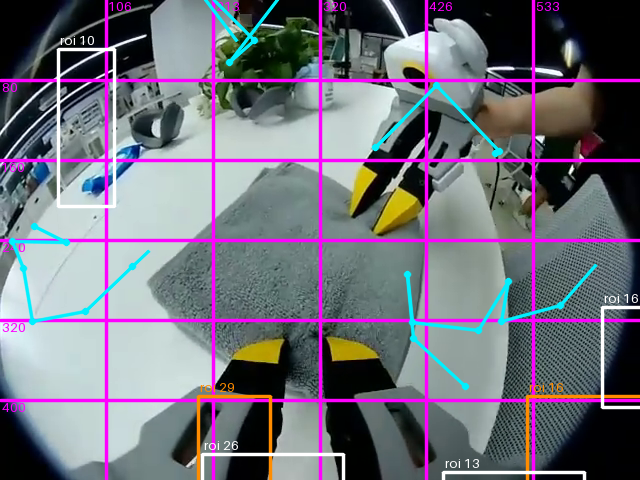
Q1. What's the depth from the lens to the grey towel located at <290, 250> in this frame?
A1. roughly 0.153 m

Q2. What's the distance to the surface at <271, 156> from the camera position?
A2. roughly 0.305 m

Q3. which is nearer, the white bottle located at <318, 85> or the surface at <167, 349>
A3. the surface at <167, 349>

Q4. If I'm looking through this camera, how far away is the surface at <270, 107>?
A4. roughly 0.392 m

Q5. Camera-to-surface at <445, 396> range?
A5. roughly 0.101 m

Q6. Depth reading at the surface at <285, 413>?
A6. roughly 0.101 m

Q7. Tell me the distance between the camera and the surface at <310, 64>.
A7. roughly 0.403 m

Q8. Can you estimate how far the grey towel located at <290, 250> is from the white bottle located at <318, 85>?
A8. roughly 0.504 m

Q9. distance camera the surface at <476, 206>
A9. roughly 0.248 m

